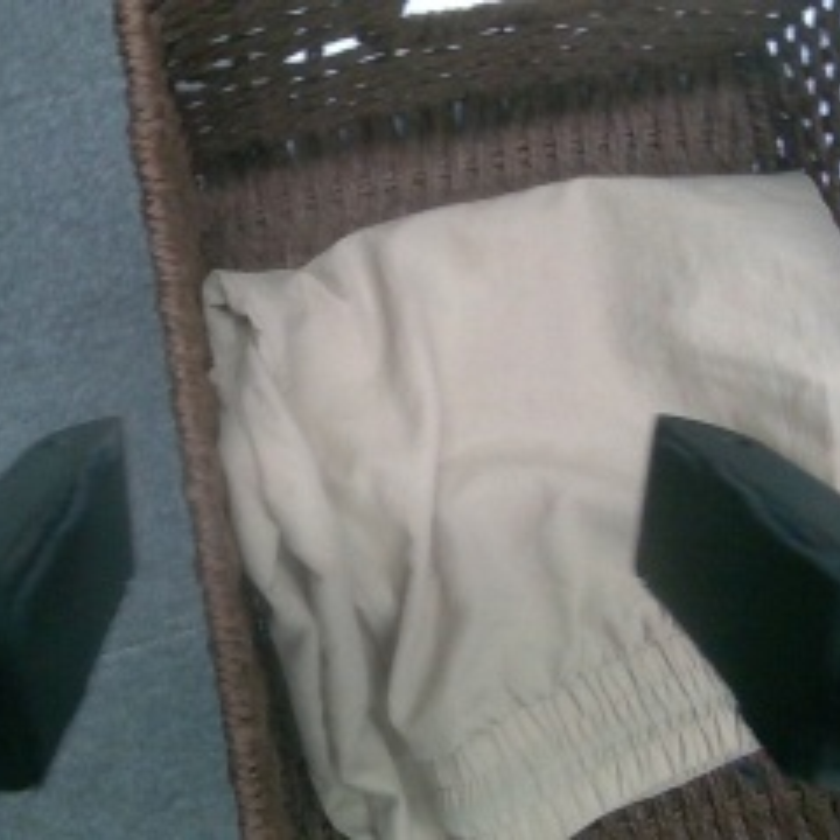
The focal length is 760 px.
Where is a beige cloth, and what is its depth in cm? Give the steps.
Pixel: (453, 369)
Endpoints: (506, 196), (678, 780)
Span in the image = sqrt((678 - 506)^2 + (780 - 196)^2) = 609 px
Actual span: about 23.2 cm
Distance from the camera = focal length * actual span / span in the image = 760 * 23.2 / 609 = 29.0 cm
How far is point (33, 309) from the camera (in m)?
1.03
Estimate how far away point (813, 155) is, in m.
0.30
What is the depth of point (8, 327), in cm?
102.4
